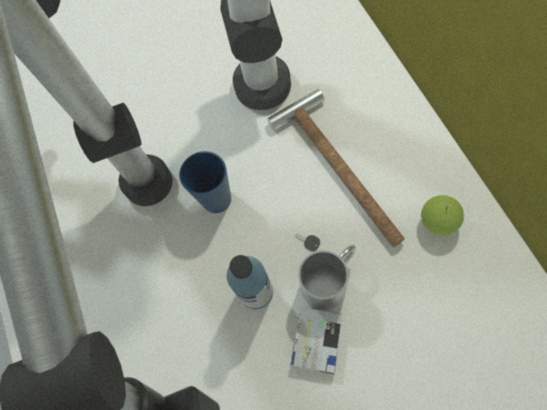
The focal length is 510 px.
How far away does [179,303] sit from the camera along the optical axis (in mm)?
850

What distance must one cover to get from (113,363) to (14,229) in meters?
0.14

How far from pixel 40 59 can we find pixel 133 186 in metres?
0.35

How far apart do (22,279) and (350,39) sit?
0.80 meters

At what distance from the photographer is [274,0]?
1.07 metres

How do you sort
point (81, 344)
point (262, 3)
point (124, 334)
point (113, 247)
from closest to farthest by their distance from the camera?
point (81, 344), point (262, 3), point (124, 334), point (113, 247)

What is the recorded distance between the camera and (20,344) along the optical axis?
41.5 centimetres

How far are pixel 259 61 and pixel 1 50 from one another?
483 mm

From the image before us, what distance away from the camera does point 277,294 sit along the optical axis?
2.754ft

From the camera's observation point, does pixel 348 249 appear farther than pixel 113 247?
No

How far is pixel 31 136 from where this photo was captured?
432mm

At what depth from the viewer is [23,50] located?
544mm

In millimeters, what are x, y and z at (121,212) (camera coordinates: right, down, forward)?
(-274, 14, 921)

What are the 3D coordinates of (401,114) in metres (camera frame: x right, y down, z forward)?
(0.234, -0.166, 0.941)

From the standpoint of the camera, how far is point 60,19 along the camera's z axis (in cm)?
110.5

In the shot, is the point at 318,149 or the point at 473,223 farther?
the point at 318,149

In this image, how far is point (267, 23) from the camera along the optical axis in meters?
0.78
